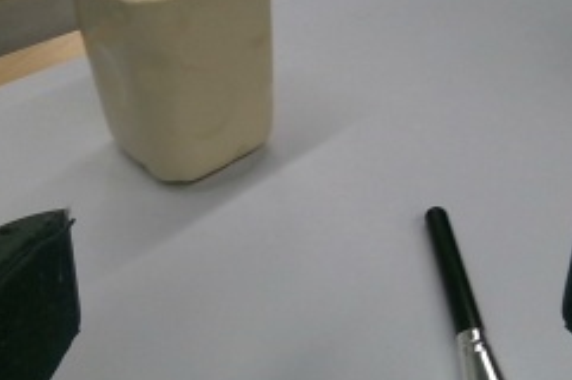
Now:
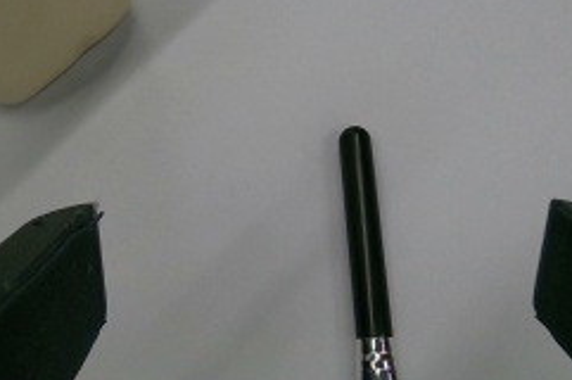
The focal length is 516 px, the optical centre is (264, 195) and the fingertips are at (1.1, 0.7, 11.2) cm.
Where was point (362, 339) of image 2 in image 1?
[463, 333]
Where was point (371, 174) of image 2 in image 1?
[453, 231]
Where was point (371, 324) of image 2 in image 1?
[470, 319]
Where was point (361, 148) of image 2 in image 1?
[442, 218]
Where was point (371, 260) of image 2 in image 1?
[462, 279]
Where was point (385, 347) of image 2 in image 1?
[482, 339]
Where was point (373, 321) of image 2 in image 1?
[472, 317]
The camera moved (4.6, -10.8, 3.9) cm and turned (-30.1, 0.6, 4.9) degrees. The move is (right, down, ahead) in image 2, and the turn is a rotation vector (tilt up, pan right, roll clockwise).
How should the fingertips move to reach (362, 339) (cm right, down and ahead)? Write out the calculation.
Same point in image 1: (463, 333)
Lens distortion: small
Corrected for the turn = (463, 333) rotated by (30.1, -0.6, -4.9) degrees = (458, 38)
Parallax in y = 38 - 339 = -301 px
Pixels from centre = 38 - 195 = -157 px
Depth = (focal length * move down - pixels from centre * move ahead) / parallax = (516 * (-10.8) - (-157) * 3.9) / (-301) = (-5572.8 - (-612.3)) / (-301) = -4960.5 / (-301) = 16.5 cm
Right of the camera = (x - centre x) * depth / focal length = (362 - 264) * 16.5 / 516 = 3.1 cm
Down from the camera = (y - centre y) * depth / focal length = (339 - 195) * 16.5 / 516 = 4.6 cm
From the fingertips = (right, down, depth) - fingertips = (3.1, 4.6, 16.5) - (1.1, 0.7, 11.2) = (2.0, 3.9, 5.3) cm
Between the fingers? no
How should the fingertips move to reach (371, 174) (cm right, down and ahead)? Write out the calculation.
Same point in image 1: (453, 231)
Lens distortion: small
Corrected for the turn = (453, 231) rotated by (30.1, -0.6, -4.9) degrees = (459, -76)
Parallax in y = -76 - 174 = -250 px
Pixels from centre = -76 - 195 = -271 px
Depth = (focal length * move down - pixels from centre * move ahead) / parallax = (516 * (-10.8) - (-271) * 3.9) / (-250) = (-5572.8 - (-1056.9)) / (-250) = -4515.9 / (-250) = 18.1 cm
Right of the camera = (x - centre x) * depth / focal length = (371 - 264) * 18.1 / 516 = 3.8 cm
Down from the camera = (y - centre y) * depth / focal length = (174 - 195) * 18.1 / 516 = -0.7 cm
From the fingertips = (right, down, depth) - fingertips = (3.8, -0.7, 18.1) - (1.1, 0.7, 11.2) = (2.7, -1.4, 6.9) cm
Between the fingers? no
